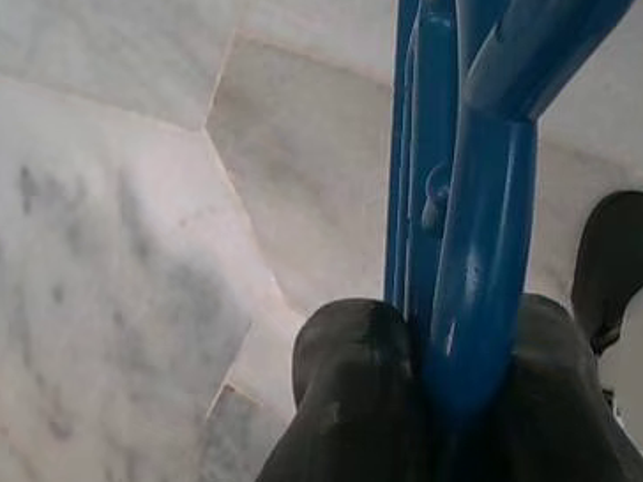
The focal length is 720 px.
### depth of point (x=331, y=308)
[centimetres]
9.1 cm

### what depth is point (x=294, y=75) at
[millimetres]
636 mm

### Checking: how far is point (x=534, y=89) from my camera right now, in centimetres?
6.1 cm

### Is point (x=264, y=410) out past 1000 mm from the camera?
no

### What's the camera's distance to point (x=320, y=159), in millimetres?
631 mm

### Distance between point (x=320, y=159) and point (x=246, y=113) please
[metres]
0.077 m

